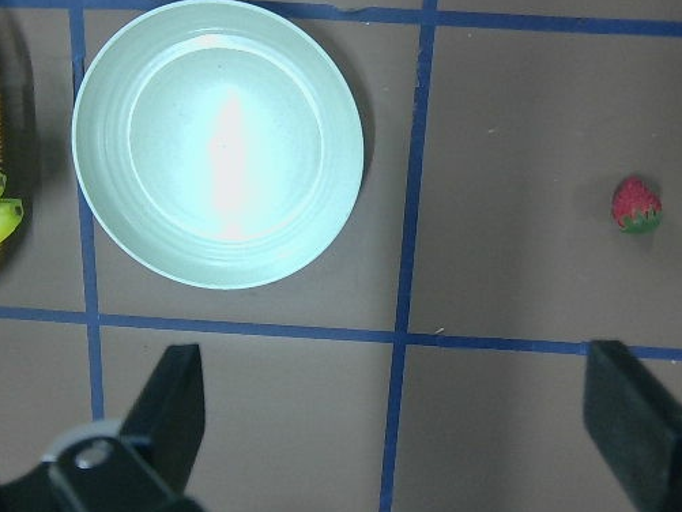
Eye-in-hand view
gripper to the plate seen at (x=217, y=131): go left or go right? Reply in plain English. Aligning the TCP with the plate seen at (x=217, y=131) requires a shift to the left.
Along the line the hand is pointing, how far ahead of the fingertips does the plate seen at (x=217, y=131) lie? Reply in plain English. The remaining forward travel before the fingers are even with the plate seen at (x=217, y=131) is 297 mm.
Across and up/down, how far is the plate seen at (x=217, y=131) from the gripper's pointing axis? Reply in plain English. The in-plane displacement from the gripper axis to the plate seen at (x=217, y=131) amounts to 110 mm to the left and 27 mm up.
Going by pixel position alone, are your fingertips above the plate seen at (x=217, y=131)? No.
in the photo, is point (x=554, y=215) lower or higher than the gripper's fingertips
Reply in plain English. In the photo, point (x=554, y=215) appears higher than the gripper's fingertips.
